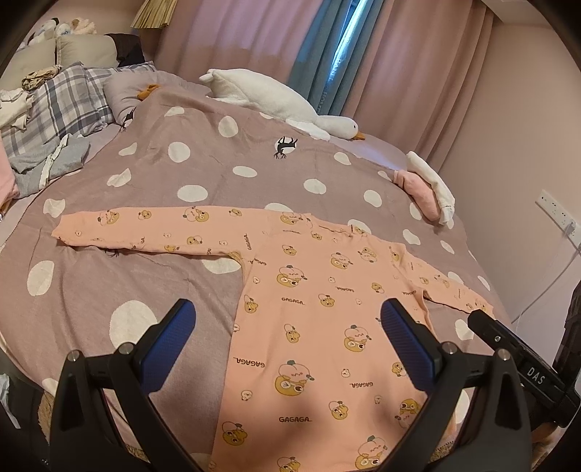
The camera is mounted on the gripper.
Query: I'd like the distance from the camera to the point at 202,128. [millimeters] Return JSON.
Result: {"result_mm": 578}
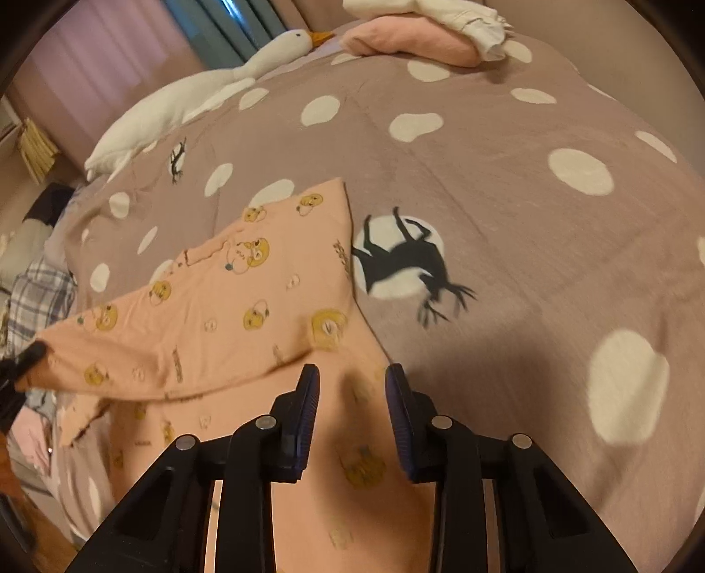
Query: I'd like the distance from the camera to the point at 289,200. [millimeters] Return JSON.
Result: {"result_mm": 258}
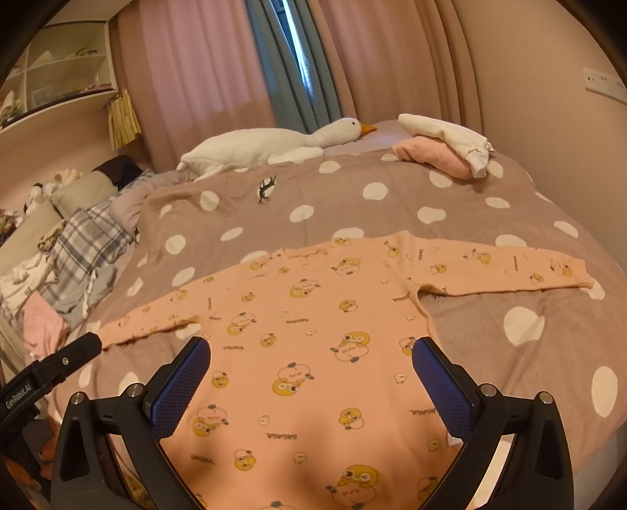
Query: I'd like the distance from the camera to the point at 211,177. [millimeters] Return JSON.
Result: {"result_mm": 759}
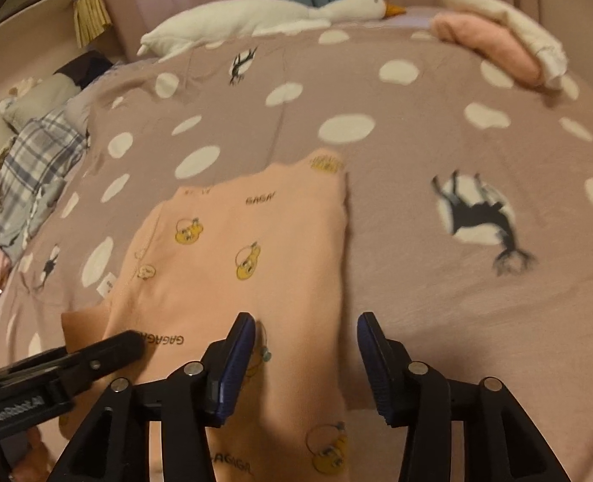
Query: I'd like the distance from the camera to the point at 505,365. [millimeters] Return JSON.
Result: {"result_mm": 100}
